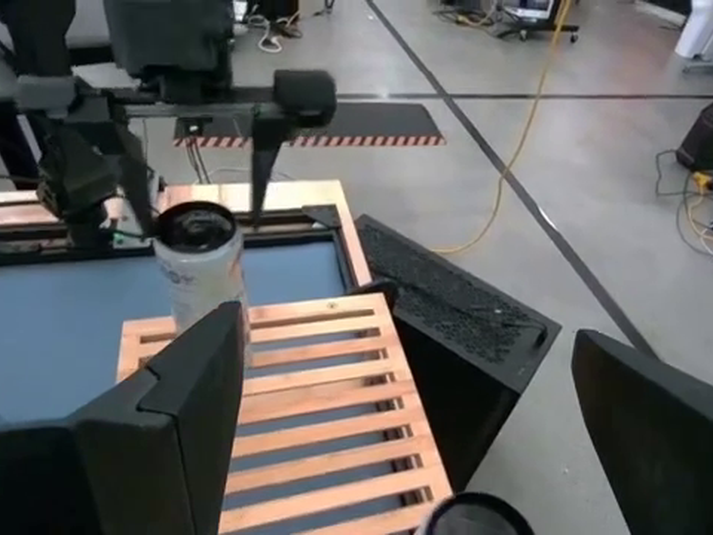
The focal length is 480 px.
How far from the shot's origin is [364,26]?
4.099 metres

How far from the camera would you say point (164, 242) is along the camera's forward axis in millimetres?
332

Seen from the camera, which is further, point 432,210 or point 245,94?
point 432,210

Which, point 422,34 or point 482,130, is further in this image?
point 422,34

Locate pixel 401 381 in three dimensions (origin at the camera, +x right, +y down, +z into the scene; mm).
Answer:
(42, 105, 441)

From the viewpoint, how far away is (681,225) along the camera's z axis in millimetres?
2414

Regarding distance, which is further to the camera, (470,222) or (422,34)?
(422,34)

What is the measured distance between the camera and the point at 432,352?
1.052 metres

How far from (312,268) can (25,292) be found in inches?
15.48

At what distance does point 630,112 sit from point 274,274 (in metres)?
3.604

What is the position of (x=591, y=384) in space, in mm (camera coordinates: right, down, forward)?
(49, 24, 96)

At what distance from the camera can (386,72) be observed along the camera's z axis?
11.231 ft

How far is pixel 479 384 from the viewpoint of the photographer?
1009 millimetres

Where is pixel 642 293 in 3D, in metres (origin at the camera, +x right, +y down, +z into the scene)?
(1.257, 0.114, 2.014)

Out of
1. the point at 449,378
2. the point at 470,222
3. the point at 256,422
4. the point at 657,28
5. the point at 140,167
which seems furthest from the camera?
the point at 657,28

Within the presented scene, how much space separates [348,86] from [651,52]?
3.339m

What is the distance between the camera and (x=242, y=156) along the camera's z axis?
8.131ft

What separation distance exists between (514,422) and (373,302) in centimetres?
122.0

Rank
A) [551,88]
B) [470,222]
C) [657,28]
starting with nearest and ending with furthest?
[470,222] → [551,88] → [657,28]

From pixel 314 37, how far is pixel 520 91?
1637 millimetres

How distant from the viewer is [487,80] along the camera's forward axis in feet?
11.532

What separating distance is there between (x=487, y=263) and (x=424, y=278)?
99.7cm

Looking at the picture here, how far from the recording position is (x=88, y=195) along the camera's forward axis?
2.194 feet
